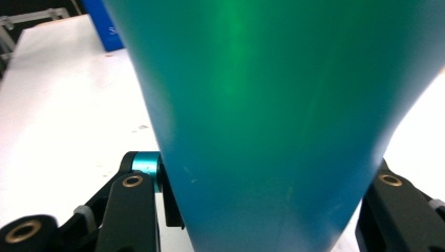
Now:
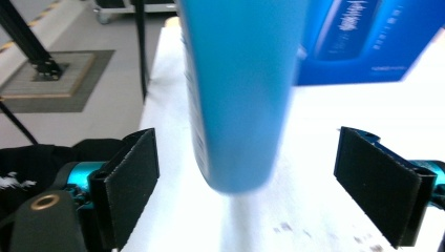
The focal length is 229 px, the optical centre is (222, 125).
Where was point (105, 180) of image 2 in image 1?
on the gripper
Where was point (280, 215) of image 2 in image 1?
[137, 119]
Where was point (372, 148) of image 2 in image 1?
on the gripper
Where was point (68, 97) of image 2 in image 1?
out of view
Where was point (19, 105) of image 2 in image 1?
out of view
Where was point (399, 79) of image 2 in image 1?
hidden
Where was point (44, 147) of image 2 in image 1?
out of view
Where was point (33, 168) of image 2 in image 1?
out of view
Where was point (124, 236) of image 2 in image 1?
on the gripper
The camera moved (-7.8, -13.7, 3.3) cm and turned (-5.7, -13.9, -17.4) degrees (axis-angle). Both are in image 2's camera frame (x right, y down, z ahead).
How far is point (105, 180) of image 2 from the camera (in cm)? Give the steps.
In image 1: it moves with the camera, so can't triangulate
Depth ≈ 6.2 cm
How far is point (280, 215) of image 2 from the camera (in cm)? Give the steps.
In image 1: (137, 119)
Lens distortion: small
Corrected for the turn = (137, 119) rotated by (5.7, 13.9, 17.4) degrees = (203, 81)
Disparity in y = 81 − 215 = -134 px
Pixels from centre = 81 − 125 = -44 px
Depth = (focal length × move down − pixels from centre × move ahead) ÷ disparity = (229 × (-13.7) − (-44) × 3.3) ÷ (-134) = (-3137.3 − (-145.2)) ÷ (-134) = -2992.1 ÷ (-134) = 22.3 cm
